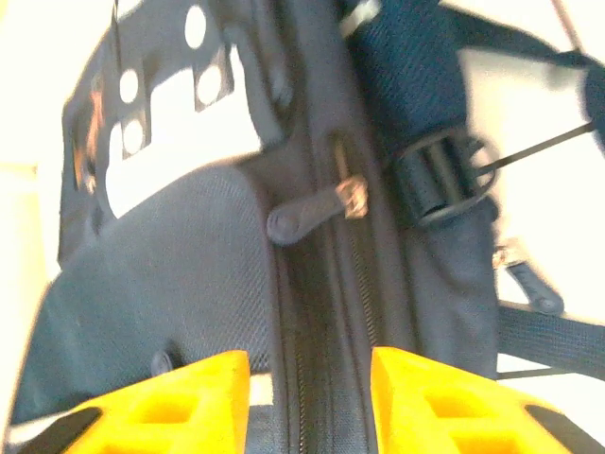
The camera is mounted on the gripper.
[INFO] the surface at [363, 92] distance from viewpoint: 17.1cm
[INFO] the surface at [581, 264]-the surface at [545, 430] closer to camera: The surface at [545, 430]
[INFO] greater camera distance (the surface at [212, 104], the surface at [20, 172]): The surface at [20, 172]
[INFO] measured depth of the surface at [592, 229]: 16.2cm
